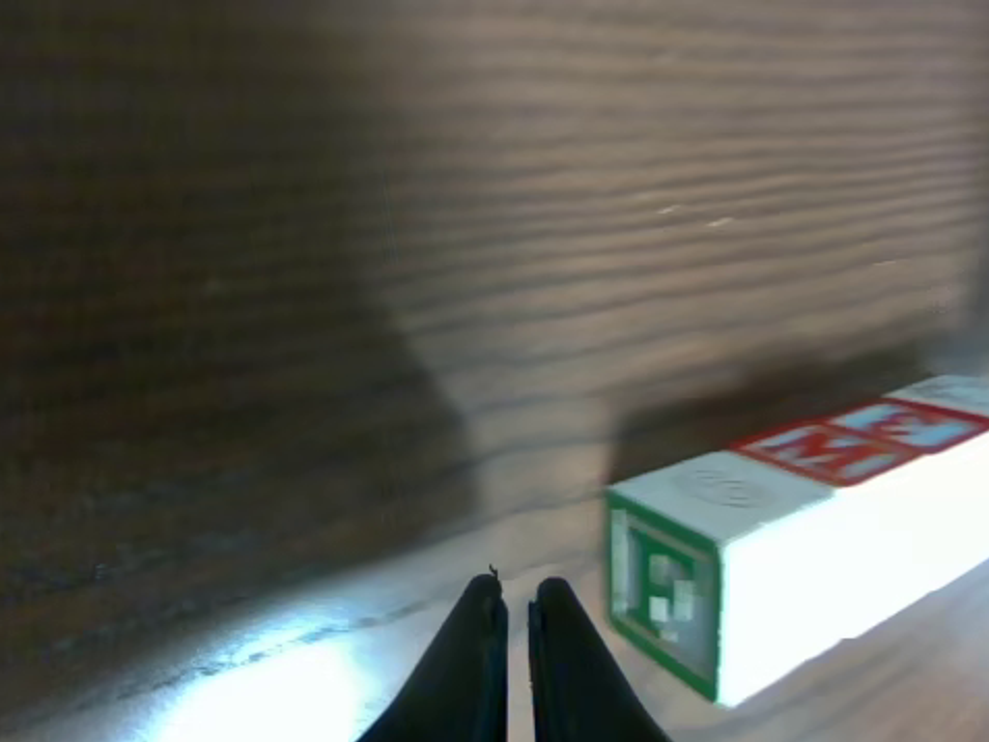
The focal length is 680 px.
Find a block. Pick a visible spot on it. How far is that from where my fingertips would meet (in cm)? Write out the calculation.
Where the fingertips would meet: pixel (512, 612), depth ≈ 9.5 cm
Block: pixel (797, 531), depth ≈ 11.1 cm
Ahead = object depth − fingertip depth = 11.1 − 9.5 = 1.6 cm
Right of the fingertips ≈ 4.7 cm
Down from the fingertips ≈ -0.8 cm
Distance = √(ahead² + right² + down²) = √(1.6² + 4.7² + (-0.8)²) = 5.0 cm
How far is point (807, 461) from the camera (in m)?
0.131
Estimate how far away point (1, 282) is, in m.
0.074
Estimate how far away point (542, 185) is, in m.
0.109
